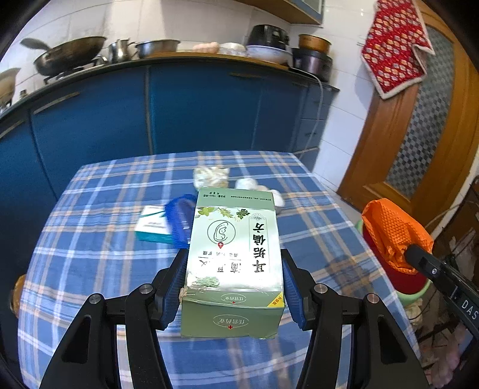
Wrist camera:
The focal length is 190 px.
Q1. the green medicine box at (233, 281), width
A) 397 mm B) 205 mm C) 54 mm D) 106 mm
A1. C) 54 mm

